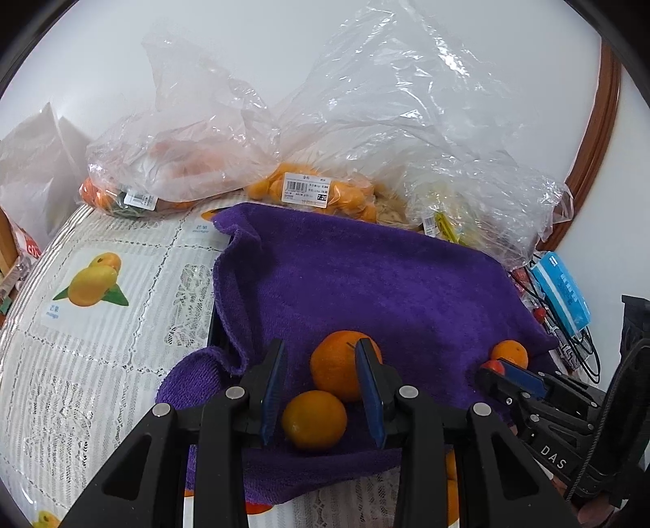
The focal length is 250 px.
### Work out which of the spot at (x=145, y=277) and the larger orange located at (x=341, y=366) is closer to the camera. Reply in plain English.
The larger orange located at (x=341, y=366) is closer.

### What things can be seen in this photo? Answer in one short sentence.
There are clear plastic bags of produce, a purple towel, some orange fruits, a printed tablecloth, a blue packet and black gripper parts.

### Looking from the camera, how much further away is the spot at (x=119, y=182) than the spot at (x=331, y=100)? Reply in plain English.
My estimate is 33 mm.

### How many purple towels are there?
Just one

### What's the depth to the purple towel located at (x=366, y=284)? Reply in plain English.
It's about 230 mm away.

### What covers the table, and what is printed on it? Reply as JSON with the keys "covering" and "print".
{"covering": "tablecloth", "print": "fruit pictures and lines of text"}

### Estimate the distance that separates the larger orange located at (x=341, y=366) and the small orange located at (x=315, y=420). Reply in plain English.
The distance is about 33 mm.

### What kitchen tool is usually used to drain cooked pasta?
A colander

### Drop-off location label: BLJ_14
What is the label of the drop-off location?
The drop-off location label is BLJ_14.

